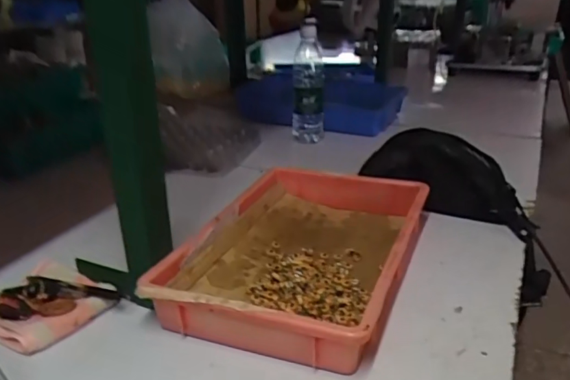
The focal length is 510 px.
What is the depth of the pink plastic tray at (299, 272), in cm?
63.4
